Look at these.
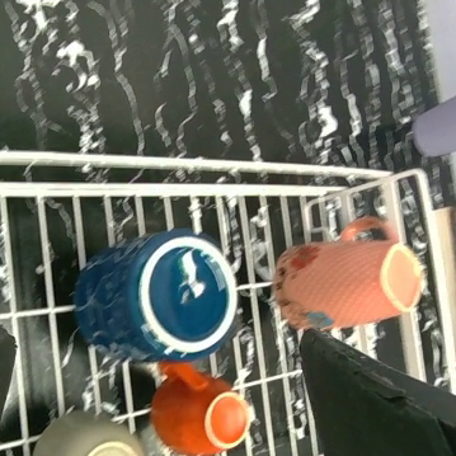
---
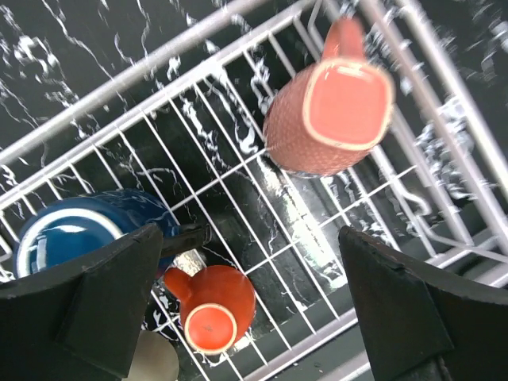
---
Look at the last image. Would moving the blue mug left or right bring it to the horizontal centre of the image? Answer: right
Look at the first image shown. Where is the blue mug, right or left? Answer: left
